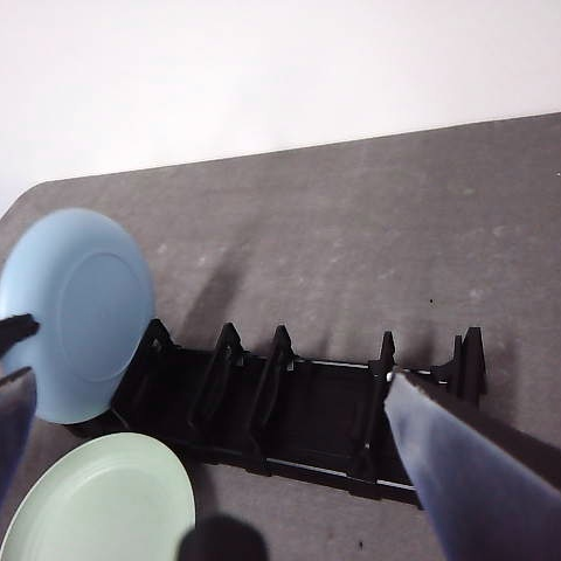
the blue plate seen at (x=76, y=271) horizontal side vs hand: left
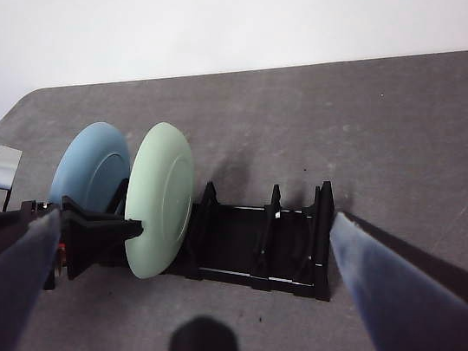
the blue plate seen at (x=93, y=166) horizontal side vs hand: left
